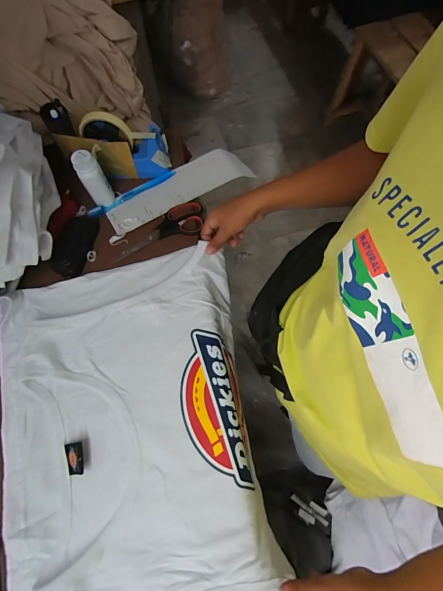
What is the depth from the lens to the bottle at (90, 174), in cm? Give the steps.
Edge pixels: (76, 150), (108, 206)
Real size across the line of sight ≈ 11.0 cm
Size in pixels = √((108 - 76)² + (206 - 150)²) = 64 px
Focal length ≈ 280 px
Distance = focal length · real size / size in pixels = 280 · 11.0 / 64 = 48.1 cm
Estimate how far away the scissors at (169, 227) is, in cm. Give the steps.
Edge pixels: (118, 255), (202, 227)
Real size across the line of sight ≈ 15.8 cm
Size in pixels = √((202 - 118)² + (255 - 227)²) = 89 px
Distance = focal length · real size / size in pixels = 280 · 15.8 / 89 = 49.7 cm
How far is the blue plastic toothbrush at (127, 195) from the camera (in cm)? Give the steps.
Edge pixels: (88, 216), (175, 173)
Real size across the line of sight ≈ 18.2 cm
Size in pixels = √((175 - 88)² + (216 - 173)²) = 97 px
Distance = focal length · real size / size in pixels = 280 · 18.2 / 97 = 52.5 cm
